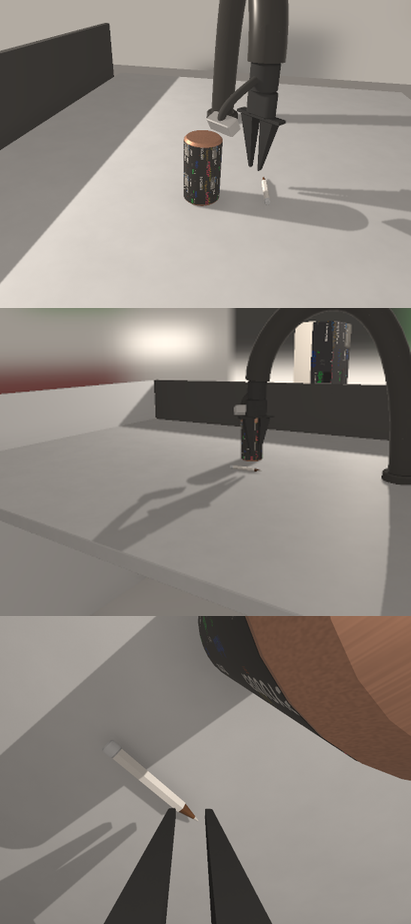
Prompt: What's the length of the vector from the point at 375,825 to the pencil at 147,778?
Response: Roughly 7.7 in

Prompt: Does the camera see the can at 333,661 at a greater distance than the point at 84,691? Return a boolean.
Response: False

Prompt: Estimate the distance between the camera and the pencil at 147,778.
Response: Roughly 5.9 in

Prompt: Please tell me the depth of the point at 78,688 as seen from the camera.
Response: Roughly 5.0 in

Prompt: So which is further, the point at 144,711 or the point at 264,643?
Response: The point at 144,711

